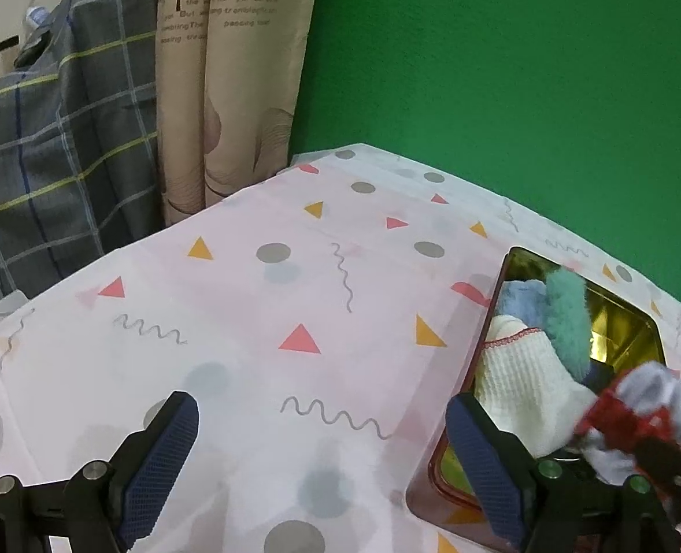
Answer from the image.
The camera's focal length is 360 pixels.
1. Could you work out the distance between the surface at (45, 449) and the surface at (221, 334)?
15.6 cm
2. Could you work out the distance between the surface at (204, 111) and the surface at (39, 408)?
39.5 cm
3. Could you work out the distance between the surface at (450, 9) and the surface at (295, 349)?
51.4 cm
